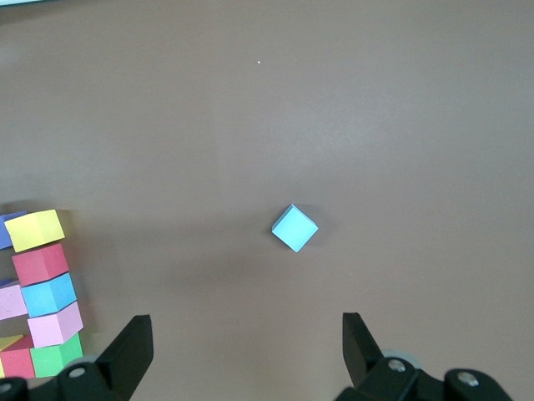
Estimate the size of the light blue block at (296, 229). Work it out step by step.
Actual size: about 6.6 cm
Opposite edges: (280, 216), (308, 240)
Size in the image = sqrt((308 - 280)^2 + (240 - 216)^2) = 37 px
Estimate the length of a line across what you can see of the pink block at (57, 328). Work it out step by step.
Actual size: about 5.9 cm
Opposite edges: (52, 314), (62, 342)
Size in the image = sqrt((62 - 52)^2 + (342 - 314)^2) = 30 px
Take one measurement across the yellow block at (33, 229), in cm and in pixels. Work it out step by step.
Actual size: about 6.0 cm
Opposite edges: (29, 214), (39, 245)
Size in the image = sqrt((39 - 29)^2 + (245 - 214)^2) = 33 px
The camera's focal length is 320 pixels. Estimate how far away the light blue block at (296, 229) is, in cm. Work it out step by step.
Depth = focal length * actual size / size in the image = 320 * 6.6 / 37 = 57.1 cm
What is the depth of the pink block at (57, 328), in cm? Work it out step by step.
Depth = focal length * actual size / size in the image = 320 * 5.9 / 30 = 62.9 cm
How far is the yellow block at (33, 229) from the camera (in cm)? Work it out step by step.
Depth = focal length * actual size / size in the image = 320 * 6.0 / 33 = 58.2 cm
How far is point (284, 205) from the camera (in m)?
0.640
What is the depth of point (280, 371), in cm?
67.8
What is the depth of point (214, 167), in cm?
63.7
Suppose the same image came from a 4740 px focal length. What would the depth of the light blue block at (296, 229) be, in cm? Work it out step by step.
Depth = focal length * actual size / size in the image = 4740 * 6.6 / 37 = 845.5 cm
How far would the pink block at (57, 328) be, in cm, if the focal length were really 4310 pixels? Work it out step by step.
Depth = focal length * actual size / size in the image = 4310 * 5.9 / 30 = 847.6 cm
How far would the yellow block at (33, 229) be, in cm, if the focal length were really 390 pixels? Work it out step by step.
Depth = focal length * actual size / size in the image = 390 * 6.0 / 33 = 70.9 cm
